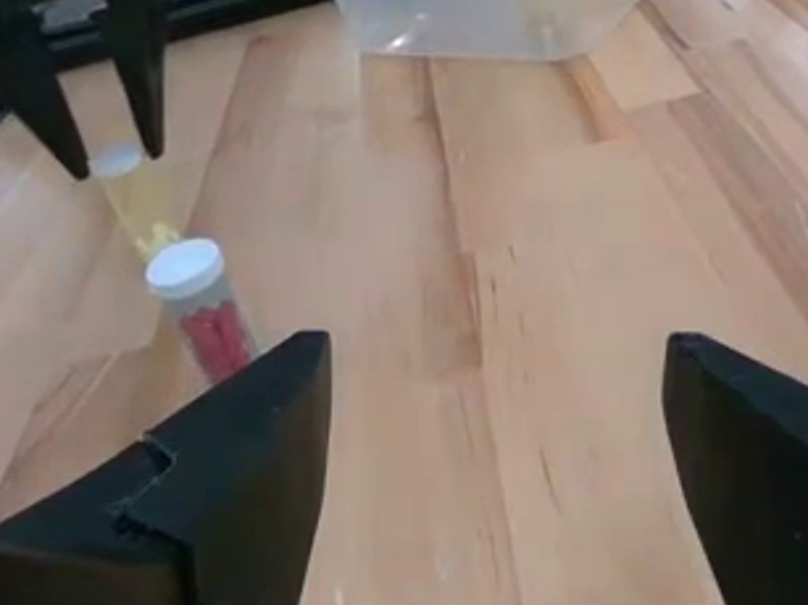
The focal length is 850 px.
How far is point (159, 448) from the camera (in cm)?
7.1
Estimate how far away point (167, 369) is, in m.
0.346
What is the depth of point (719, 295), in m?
0.305
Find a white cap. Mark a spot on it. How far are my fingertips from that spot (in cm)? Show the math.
Where the fingertips would meet: pixel (511, 363), depth ~ 10.9 cm
White cap: pixel (185, 266), depth ~ 29.1 cm
Ahead = object depth - fingertip depth = 29.1 - 10.9 = 18.2 cm
Right of the fingertips ~ -9.4 cm
Down from the fingertips ~ -0.2 cm
Total distance = sqrt(ahead**2 + right**2 + down**2) = sqrt(18.2**2 + (-9.4)**2 + (-0.2)**2) = 20.5 cm
